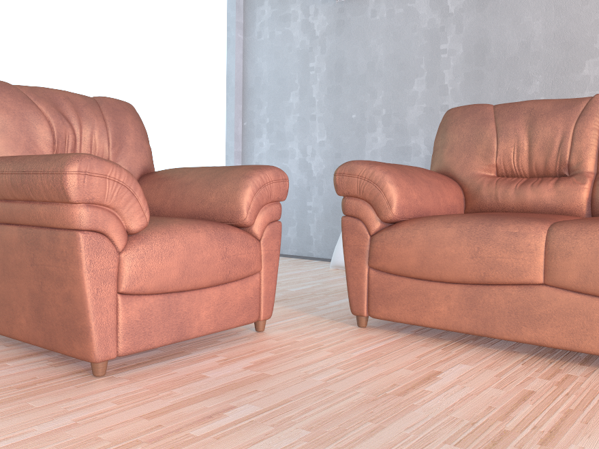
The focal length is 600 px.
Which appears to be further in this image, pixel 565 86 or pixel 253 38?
pixel 253 38

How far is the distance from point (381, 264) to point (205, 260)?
687 mm

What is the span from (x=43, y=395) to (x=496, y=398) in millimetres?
1165

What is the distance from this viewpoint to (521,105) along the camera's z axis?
9.03 feet

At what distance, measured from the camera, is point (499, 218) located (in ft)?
6.73

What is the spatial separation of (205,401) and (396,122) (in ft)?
9.86

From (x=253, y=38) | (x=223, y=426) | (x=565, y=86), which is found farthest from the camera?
(x=253, y=38)

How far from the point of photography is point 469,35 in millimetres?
3820

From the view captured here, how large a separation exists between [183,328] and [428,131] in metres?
2.61

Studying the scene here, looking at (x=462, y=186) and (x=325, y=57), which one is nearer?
(x=462, y=186)

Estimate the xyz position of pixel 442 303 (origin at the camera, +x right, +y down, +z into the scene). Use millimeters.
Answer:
(502, 276, 2125)

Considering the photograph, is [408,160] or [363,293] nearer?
[363,293]

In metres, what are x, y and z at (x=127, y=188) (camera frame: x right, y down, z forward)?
(-0.48, -0.10, 1.69)

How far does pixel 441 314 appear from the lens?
2.13 meters

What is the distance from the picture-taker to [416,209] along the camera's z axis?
2.34 m

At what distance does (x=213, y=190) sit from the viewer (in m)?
2.20

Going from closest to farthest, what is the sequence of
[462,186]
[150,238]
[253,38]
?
1. [150,238]
2. [462,186]
3. [253,38]

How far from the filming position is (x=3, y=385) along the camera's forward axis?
1.60m

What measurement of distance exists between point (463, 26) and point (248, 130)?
6.24 feet

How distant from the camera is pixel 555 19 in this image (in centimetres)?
351

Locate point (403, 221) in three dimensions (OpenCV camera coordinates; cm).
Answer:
(39, -1, 225)

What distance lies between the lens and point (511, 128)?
2.68m

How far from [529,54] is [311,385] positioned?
9.09ft
